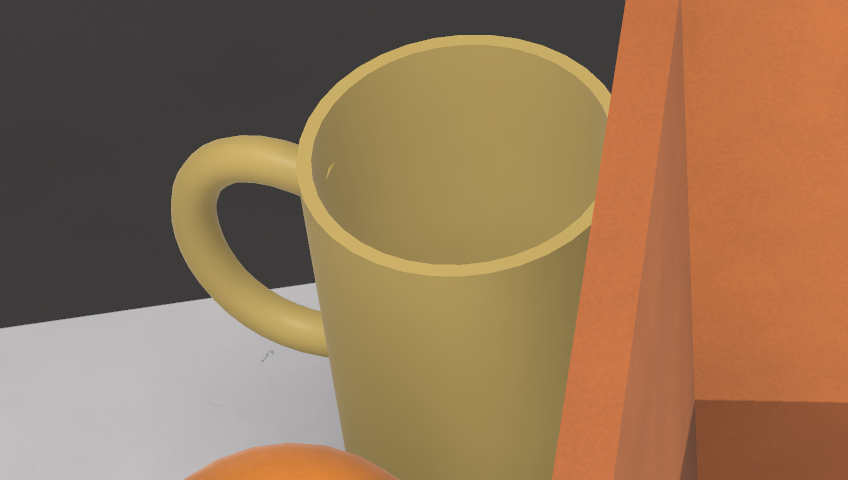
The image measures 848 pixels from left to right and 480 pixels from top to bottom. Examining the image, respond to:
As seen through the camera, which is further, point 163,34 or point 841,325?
point 163,34

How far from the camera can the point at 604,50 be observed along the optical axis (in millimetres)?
770

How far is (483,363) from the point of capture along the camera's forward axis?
589 mm

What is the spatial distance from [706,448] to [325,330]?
8.4 cm

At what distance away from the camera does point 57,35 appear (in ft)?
2.443

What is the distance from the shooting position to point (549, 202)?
64.1cm

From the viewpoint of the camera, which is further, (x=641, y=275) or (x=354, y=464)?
(x=354, y=464)

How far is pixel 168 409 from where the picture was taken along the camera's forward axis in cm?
67.3

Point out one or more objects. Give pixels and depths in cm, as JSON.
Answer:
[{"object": "mug", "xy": [429, 194], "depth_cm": 64.3}]

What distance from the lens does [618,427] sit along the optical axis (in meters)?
0.442

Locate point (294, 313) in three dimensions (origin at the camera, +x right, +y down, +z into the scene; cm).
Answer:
(-2.9, 1.6, 65.3)

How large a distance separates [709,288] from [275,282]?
27.7cm

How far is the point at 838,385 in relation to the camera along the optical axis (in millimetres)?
577

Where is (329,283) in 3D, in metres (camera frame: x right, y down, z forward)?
(-0.019, 0.009, 0.595)

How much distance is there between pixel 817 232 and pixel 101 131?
0.276 metres

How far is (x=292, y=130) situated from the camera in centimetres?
77.9

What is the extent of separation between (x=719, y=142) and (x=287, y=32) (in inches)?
9.48

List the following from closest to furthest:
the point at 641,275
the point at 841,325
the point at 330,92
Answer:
1. the point at 641,275
2. the point at 841,325
3. the point at 330,92
